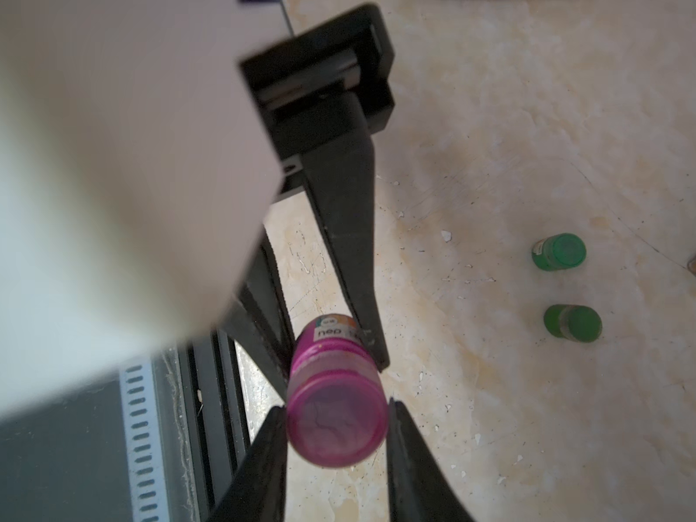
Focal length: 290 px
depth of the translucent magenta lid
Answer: Depth: 91 mm.
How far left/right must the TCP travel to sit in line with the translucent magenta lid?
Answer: Around 1 mm right.
